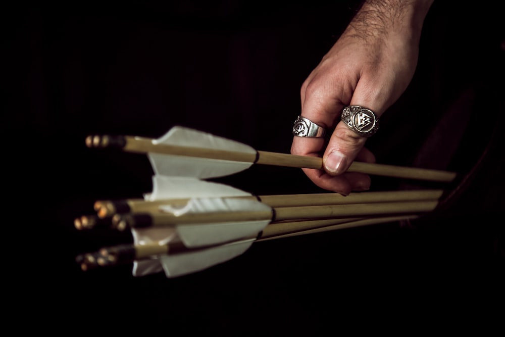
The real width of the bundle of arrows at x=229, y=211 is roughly 8.5 centimeters.
